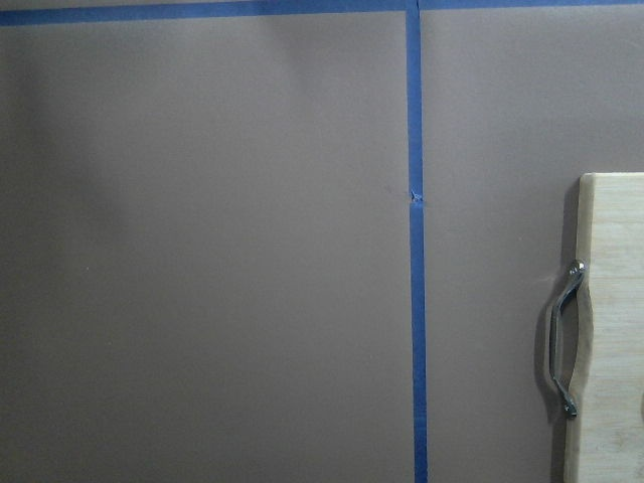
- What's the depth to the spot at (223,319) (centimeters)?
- I'd say 34.2 cm.
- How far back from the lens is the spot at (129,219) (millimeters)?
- About 333 mm.
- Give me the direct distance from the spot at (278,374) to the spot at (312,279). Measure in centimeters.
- Roughly 7.6 cm in a straight line.
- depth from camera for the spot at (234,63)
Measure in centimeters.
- About 32.3 cm.
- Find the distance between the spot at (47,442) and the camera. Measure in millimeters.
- I'd estimate 349 mm.
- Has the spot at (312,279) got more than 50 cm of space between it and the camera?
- No.
